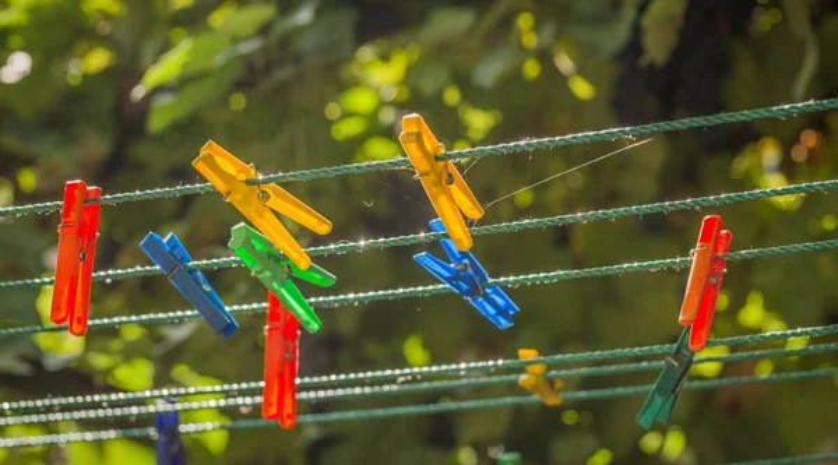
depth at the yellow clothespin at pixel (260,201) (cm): 90.4
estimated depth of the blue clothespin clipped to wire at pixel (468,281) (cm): 94.0
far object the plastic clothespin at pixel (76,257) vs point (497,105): point (497,105)
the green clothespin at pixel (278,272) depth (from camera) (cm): 92.9
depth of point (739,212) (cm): 123.0
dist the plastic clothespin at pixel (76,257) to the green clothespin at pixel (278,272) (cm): 10.6
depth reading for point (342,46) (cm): 121.4
